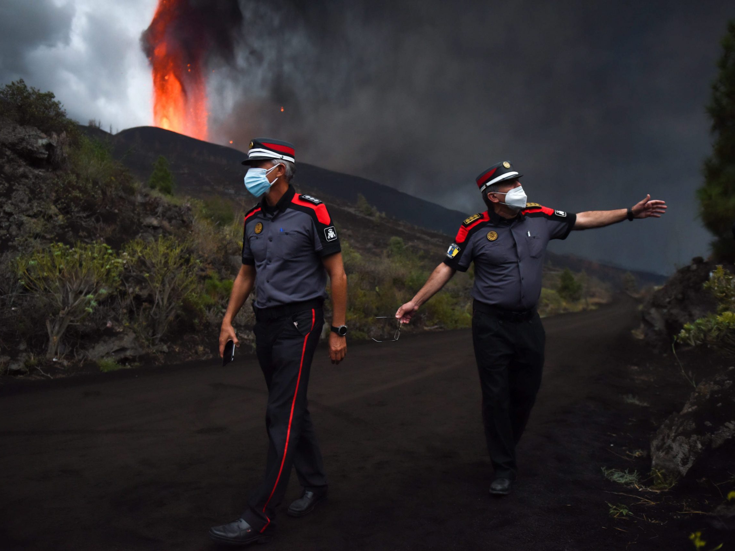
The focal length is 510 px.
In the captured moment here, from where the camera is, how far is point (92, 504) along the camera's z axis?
3379 millimetres

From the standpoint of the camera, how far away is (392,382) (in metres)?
8.01

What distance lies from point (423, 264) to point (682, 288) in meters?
15.4

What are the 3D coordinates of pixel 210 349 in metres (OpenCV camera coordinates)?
(-3.15, 1.49, 10.21)

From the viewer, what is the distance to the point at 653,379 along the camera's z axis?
9051 mm

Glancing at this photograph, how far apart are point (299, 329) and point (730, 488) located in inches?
114

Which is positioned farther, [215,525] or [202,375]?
[202,375]

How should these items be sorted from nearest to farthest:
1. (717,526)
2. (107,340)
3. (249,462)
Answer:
(717,526)
(249,462)
(107,340)

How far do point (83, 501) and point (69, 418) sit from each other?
230 centimetres

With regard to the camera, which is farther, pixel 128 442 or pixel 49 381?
pixel 49 381

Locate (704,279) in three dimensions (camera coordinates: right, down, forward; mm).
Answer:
(7457, 78, 11450)

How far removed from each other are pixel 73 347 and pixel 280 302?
677 cm

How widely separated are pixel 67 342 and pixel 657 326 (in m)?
12.9

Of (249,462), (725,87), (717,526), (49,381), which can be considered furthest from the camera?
(725,87)

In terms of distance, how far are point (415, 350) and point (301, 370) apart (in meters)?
8.96

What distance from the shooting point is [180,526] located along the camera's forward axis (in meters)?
3.11

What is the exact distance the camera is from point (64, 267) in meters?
8.29

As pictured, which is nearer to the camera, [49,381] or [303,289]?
[303,289]

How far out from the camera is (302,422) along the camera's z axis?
332cm

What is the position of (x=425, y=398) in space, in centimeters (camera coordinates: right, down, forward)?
(80, 169, 703)

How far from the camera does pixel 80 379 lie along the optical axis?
7309 mm

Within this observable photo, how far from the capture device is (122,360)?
8.64 metres

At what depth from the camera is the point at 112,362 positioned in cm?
829
